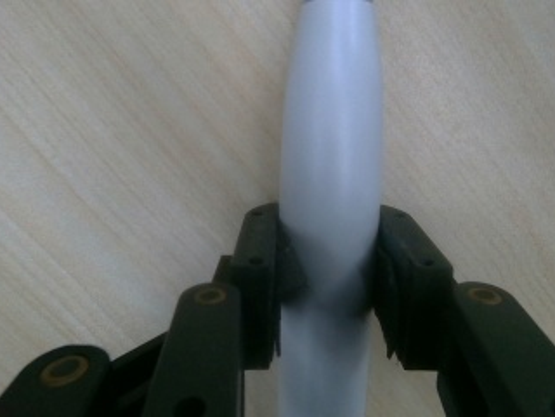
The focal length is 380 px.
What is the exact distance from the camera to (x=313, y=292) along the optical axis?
0.086m

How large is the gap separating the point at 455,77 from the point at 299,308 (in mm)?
77

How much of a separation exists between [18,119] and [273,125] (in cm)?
7.3

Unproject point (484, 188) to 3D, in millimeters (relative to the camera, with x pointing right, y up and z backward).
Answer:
(64, 6, -113)

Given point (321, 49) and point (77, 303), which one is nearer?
point (321, 49)

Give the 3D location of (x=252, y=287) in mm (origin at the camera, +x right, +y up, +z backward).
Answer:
(-5, -15, -72)

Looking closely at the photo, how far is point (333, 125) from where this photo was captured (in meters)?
0.079

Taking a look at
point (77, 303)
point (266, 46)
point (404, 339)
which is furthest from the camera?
point (77, 303)

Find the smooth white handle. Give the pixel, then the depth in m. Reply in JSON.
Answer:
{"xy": [330, 174], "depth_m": 0.081}

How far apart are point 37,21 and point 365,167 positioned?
0.095 metres

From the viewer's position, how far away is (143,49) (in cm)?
10.3

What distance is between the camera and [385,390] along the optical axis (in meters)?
0.134

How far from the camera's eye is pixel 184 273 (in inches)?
4.82

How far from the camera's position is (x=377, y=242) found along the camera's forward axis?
88mm

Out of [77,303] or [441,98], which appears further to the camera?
[77,303]

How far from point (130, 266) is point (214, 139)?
0.049 m

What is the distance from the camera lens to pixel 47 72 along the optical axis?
10.5 cm

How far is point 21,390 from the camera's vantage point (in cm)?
5.4
